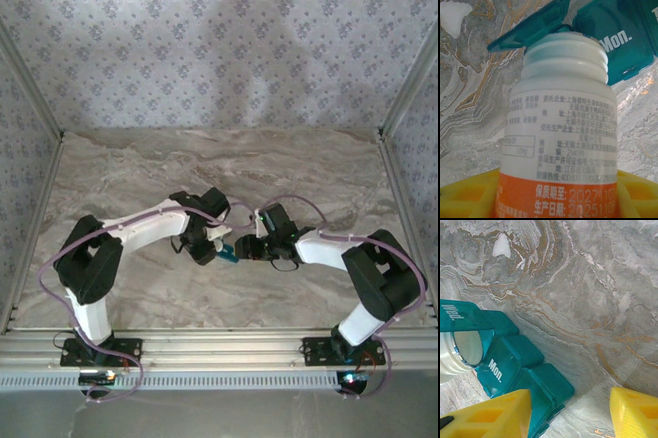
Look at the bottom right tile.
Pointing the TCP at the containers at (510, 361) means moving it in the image up.
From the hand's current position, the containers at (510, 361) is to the left.
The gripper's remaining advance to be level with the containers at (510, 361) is 16 millimeters.
